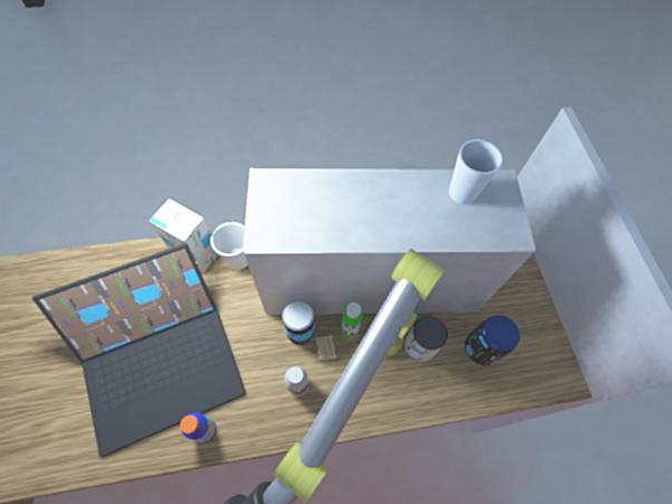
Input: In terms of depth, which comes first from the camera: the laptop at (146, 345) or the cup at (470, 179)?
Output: The cup.
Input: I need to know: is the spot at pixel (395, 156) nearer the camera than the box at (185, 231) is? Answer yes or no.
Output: No.
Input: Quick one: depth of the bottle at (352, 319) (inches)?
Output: 35.7 in.
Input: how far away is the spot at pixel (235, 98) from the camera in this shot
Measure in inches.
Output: 98.6 in.
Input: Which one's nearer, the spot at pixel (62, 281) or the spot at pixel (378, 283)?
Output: The spot at pixel (378, 283).
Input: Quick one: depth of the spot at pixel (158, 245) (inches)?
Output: 43.1 in.
